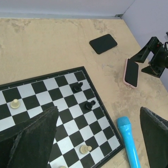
Relative to the end effector, the chessboard seen at [40, 87] falls on the left.
The lateral correction needed for the blue toy microphone seen at [129, 143] is to the right.
